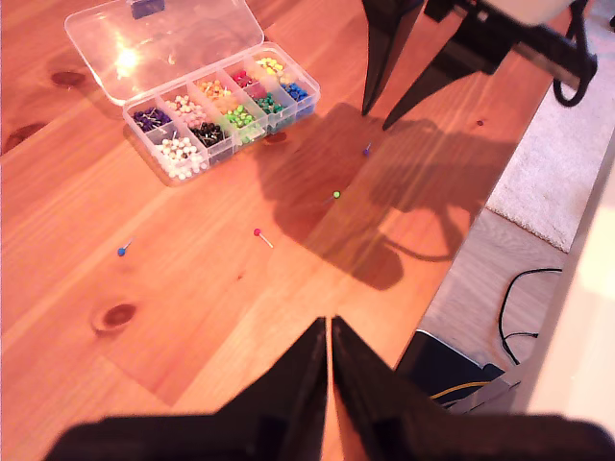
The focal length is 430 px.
How far apart are the surface at column 441, row 319 and the surface at column 181, row 356 in real space, point to point? Give it in centimetres. No need to be exact.
96 centimetres.
What distance is the surface at column 425, row 78 from the camera at? Give it in centimetres. No need to be exact.
25 centimetres.
Looking at this photo, what's the depth of the surface at column 181, row 356? Give it in centimetres. No need to be exact.
23 centimetres.
